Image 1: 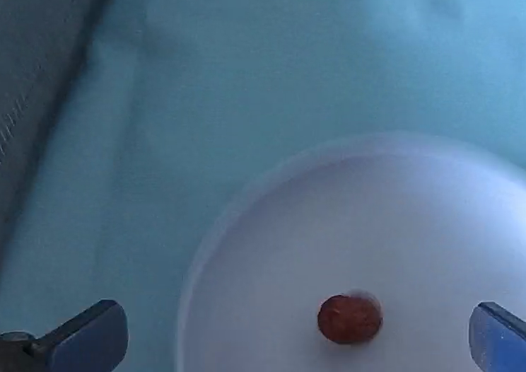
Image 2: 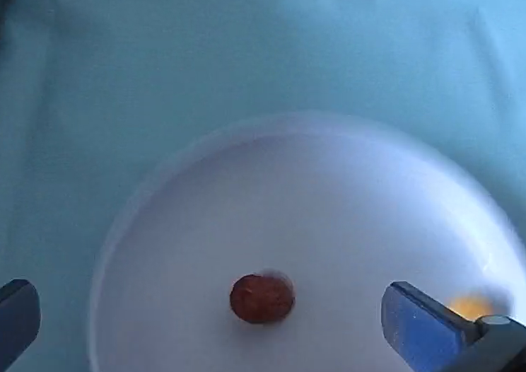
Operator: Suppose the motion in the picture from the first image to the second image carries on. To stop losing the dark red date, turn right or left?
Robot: Left.
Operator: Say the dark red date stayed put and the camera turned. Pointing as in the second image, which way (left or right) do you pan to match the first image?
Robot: Left.
